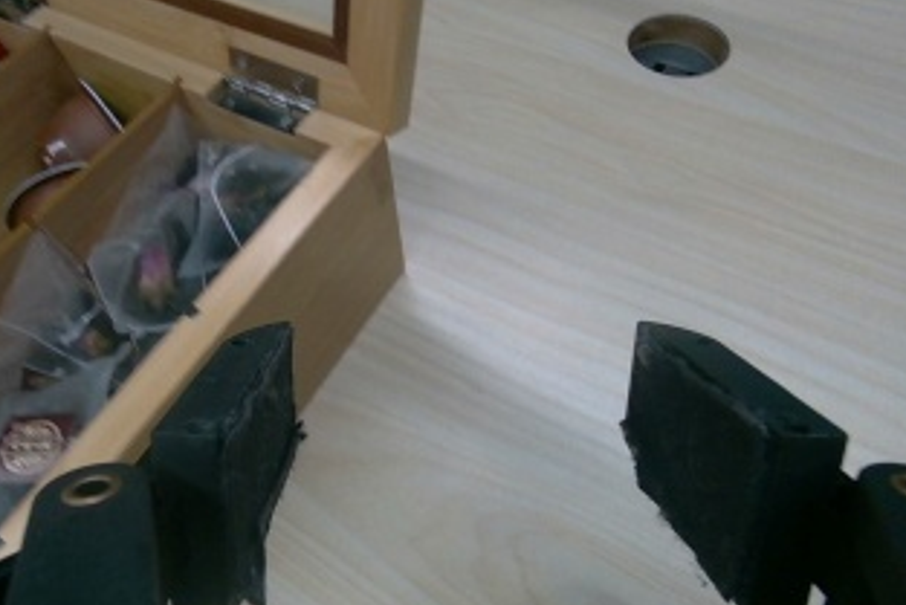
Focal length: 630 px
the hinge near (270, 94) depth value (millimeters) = 211
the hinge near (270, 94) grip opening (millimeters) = 19
